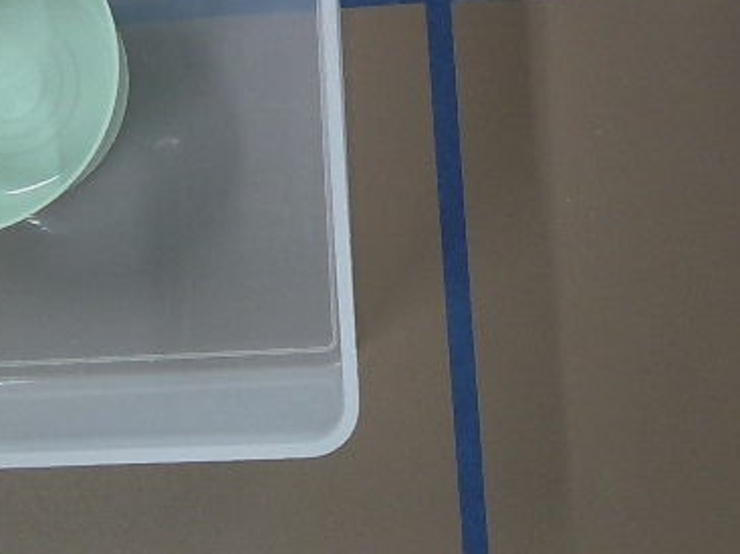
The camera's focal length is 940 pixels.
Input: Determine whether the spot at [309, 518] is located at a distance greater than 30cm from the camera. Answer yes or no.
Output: yes
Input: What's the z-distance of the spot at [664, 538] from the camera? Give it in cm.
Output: about 36.9cm
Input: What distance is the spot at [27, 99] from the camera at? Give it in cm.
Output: about 37.7cm
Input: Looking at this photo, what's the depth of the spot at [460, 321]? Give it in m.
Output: about 0.370m
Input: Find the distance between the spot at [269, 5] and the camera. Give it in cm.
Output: about 36.9cm
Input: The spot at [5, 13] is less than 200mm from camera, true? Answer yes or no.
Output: no
